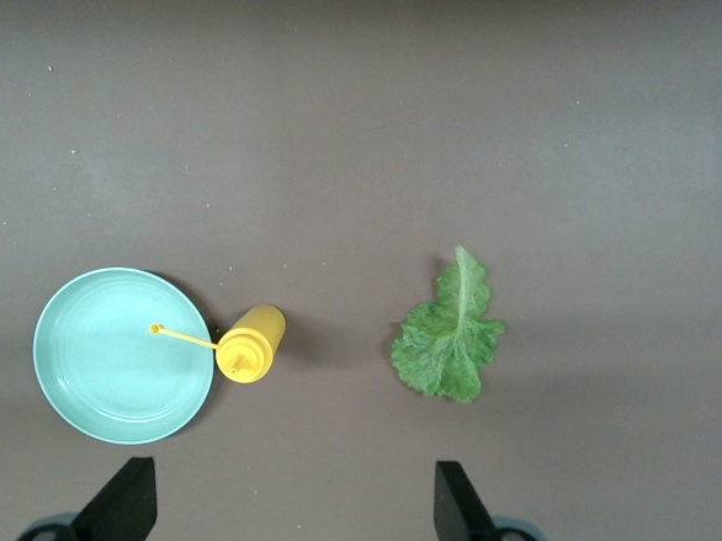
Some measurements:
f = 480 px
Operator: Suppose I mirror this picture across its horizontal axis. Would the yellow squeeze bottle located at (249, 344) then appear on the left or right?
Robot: Left
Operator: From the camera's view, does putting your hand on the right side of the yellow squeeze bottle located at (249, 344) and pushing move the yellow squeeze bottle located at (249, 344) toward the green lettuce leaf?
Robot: No
